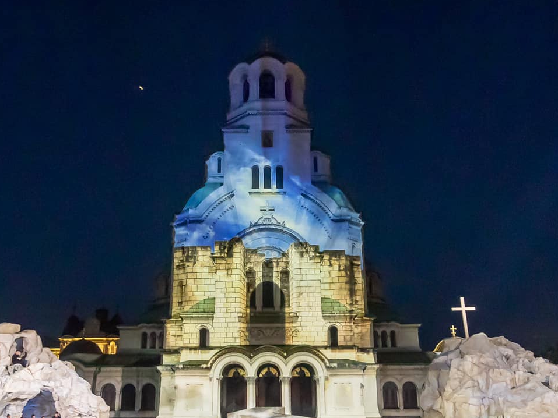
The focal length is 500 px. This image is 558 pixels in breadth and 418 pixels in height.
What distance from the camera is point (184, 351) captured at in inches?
904

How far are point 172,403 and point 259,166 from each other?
14.2 metres

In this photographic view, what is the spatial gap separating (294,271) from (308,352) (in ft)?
12.8

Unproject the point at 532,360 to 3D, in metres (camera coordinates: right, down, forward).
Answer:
(9.94, 6.00, 19.91)

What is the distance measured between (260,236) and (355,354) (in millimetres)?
7998

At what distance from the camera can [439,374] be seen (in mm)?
21473

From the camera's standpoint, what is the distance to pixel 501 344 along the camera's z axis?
21116mm

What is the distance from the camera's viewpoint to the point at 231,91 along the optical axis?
110 ft

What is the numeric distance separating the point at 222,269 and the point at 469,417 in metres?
11.8

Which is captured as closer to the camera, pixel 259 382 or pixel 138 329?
pixel 259 382

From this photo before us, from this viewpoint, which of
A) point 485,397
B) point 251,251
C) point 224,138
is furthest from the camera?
point 224,138

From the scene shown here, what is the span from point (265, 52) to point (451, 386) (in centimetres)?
2323

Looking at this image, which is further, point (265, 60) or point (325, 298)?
point (265, 60)

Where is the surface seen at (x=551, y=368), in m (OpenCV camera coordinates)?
(10.20, 6.04, 18.96)

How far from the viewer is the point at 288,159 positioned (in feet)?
101

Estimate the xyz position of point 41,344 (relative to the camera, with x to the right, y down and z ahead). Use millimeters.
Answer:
(-9847, 5642, 20241)

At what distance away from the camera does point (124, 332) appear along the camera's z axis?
3235cm

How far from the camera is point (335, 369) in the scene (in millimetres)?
22151

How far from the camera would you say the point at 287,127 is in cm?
3153

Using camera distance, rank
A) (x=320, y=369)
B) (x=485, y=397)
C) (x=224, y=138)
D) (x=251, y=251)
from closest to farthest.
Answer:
(x=485, y=397) < (x=320, y=369) < (x=251, y=251) < (x=224, y=138)

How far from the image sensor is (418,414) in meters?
26.4

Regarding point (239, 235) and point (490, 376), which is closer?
point (490, 376)

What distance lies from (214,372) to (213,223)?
33.6 ft
